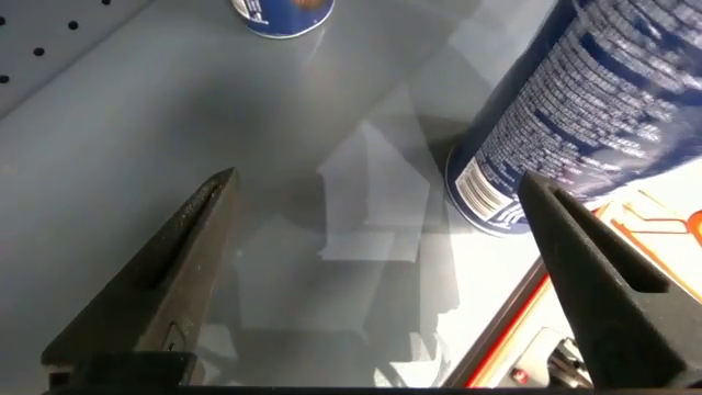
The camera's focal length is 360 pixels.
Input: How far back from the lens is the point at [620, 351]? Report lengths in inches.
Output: 3 inches
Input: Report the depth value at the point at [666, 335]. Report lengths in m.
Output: 0.07 metres
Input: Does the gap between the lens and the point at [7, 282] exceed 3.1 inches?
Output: yes
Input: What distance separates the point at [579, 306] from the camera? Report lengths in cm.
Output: 9 centimetres
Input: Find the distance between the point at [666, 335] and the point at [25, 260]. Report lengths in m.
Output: 0.27 metres
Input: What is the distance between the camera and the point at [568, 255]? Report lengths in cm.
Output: 10 centimetres
